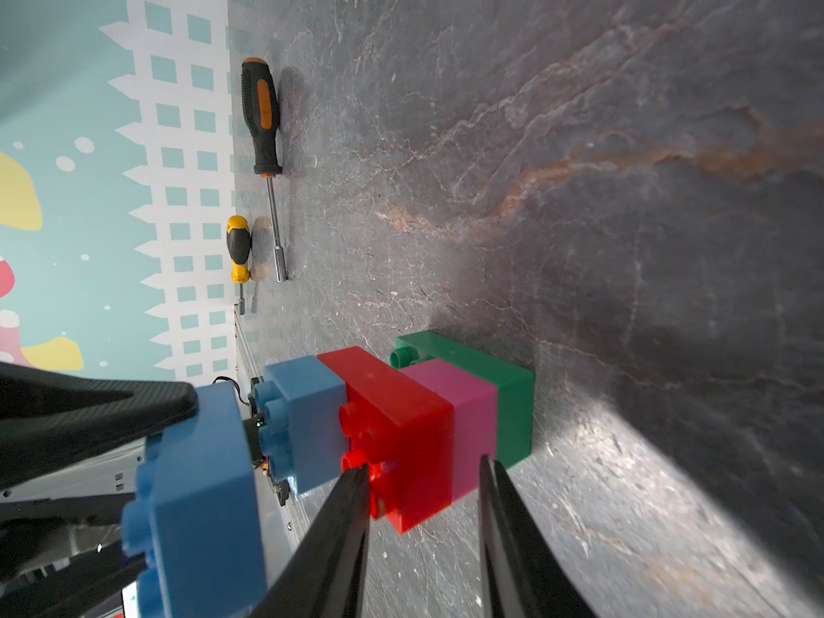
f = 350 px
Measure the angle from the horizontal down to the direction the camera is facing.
around 34 deg
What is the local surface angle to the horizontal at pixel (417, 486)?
around 88 deg
